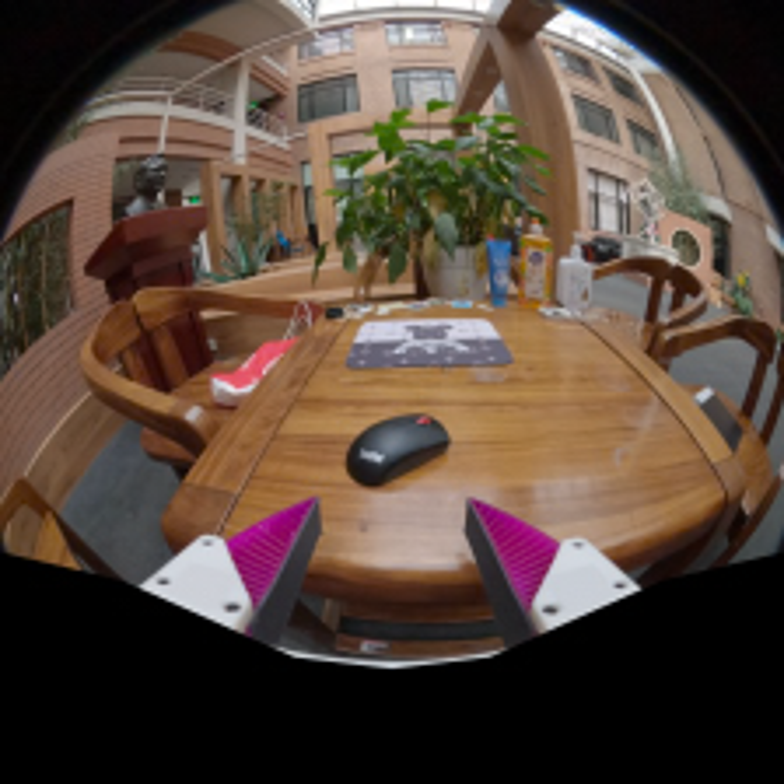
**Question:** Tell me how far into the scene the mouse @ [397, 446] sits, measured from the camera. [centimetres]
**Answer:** Around 25.9 cm.

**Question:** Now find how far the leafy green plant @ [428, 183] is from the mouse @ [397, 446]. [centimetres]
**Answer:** Around 103.2 cm.

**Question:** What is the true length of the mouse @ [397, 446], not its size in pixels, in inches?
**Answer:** Around 3.7 in.

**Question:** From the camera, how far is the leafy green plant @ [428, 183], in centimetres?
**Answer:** Around 91.0 cm.

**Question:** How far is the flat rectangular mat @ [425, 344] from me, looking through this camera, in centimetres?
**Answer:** Around 49.8 cm.

